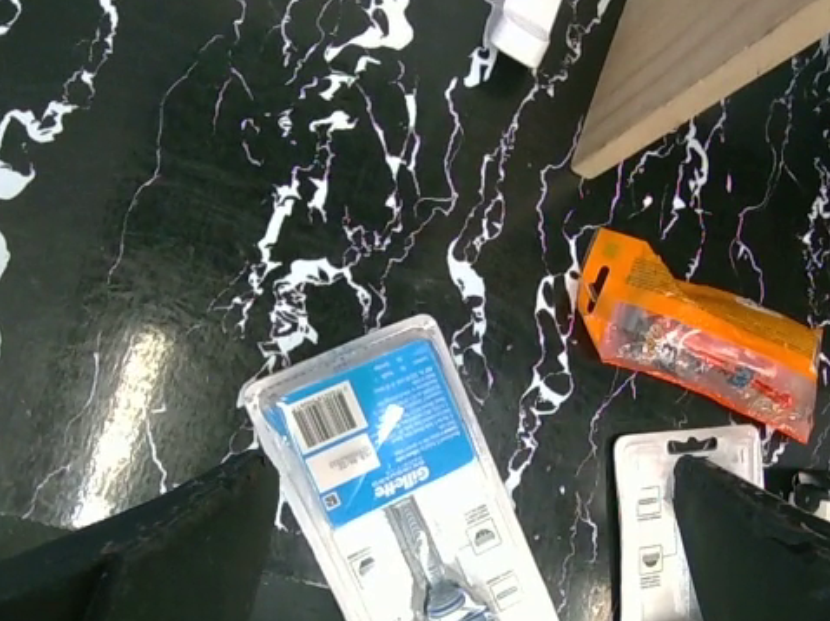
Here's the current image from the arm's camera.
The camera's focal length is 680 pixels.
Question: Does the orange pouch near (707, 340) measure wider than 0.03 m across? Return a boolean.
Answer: True

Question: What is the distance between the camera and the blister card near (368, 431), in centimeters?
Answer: The blister card near (368, 431) sits about 33.0 cm away.

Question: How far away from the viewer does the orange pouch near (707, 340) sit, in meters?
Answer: It's 0.379 m away.

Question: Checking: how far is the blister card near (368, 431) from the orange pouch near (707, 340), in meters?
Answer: The distance is about 0.193 m.

